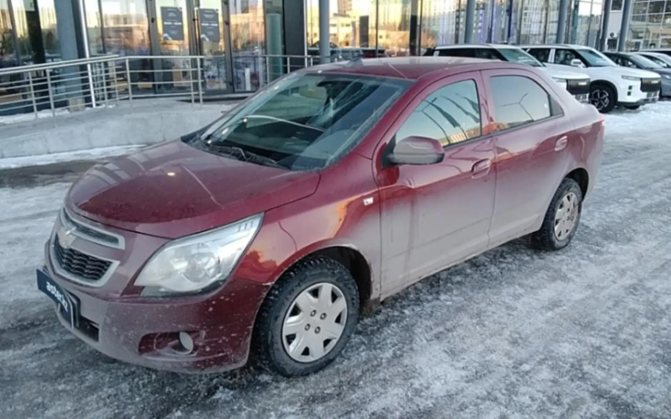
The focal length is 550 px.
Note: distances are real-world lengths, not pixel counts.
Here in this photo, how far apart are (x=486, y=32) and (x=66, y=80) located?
17899 mm

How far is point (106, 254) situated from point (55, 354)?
1.01 metres

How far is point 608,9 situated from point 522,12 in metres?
5.18

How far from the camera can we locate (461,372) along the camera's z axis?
3.03 metres

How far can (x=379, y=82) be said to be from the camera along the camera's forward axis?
11.6 ft

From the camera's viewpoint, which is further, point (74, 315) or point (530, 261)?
point (530, 261)

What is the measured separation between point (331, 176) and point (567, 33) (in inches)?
1124

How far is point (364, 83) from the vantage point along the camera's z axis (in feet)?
11.7

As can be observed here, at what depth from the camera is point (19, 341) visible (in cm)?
328

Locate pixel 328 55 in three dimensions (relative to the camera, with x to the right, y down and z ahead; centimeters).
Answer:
(-16, -371, 1334)

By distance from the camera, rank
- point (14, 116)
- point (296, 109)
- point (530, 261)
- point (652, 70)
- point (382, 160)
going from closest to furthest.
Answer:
point (382, 160) < point (296, 109) < point (530, 261) < point (14, 116) < point (652, 70)

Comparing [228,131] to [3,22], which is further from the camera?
[3,22]

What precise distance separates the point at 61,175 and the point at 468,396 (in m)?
6.27

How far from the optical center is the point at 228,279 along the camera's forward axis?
2.55m

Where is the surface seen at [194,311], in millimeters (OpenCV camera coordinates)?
(-643, 464, 2512)

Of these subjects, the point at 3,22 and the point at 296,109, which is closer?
the point at 296,109

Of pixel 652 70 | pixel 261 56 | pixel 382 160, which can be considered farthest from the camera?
pixel 652 70

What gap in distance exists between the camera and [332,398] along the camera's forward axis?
2812 millimetres

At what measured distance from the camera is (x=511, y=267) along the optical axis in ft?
14.7

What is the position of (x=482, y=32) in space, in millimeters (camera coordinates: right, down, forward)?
(6086, -7333, 22906)

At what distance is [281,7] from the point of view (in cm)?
1521

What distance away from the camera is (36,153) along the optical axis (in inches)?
325

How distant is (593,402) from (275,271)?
1.74 metres
